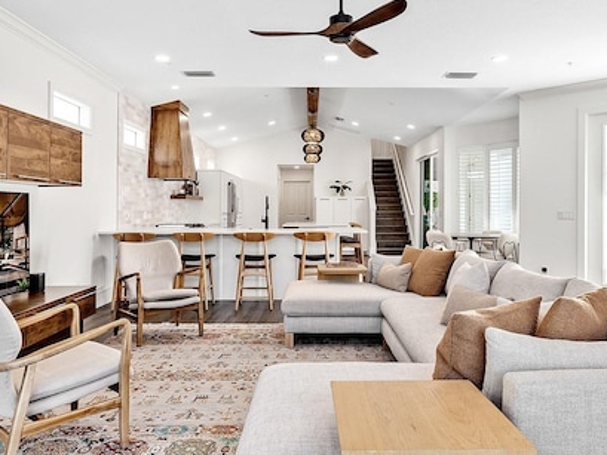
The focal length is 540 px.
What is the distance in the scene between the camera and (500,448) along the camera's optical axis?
1238 mm

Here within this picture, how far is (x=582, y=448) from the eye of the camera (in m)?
1.42

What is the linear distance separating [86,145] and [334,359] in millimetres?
3905

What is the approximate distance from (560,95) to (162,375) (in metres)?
5.93

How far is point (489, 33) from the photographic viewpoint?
192 inches

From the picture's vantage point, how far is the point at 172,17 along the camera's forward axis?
4590 mm

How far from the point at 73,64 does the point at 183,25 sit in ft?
5.68

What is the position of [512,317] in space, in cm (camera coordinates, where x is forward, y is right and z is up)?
(195, 78, -34)

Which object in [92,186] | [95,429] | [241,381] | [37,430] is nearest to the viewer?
[37,430]

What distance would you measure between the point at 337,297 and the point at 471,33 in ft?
8.73

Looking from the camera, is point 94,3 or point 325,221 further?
point 325,221

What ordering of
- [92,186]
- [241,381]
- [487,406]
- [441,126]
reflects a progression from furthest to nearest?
[441,126]
[92,186]
[241,381]
[487,406]

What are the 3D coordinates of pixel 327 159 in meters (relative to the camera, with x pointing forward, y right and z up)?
(13.83, 0.63, 1.72)

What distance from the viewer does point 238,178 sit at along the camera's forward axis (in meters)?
12.4

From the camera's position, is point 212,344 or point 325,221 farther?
point 325,221

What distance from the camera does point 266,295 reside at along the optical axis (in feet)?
24.5

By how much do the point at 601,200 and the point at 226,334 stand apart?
16.0 ft

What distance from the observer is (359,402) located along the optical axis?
62.3 inches

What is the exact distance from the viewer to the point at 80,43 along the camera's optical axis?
17.6 ft

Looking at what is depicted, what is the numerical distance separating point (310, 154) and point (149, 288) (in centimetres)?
591

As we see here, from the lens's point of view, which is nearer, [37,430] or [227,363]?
[37,430]

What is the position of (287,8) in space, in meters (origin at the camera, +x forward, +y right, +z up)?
(4.33, -0.12, 1.71)

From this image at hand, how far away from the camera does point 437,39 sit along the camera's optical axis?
5.07m
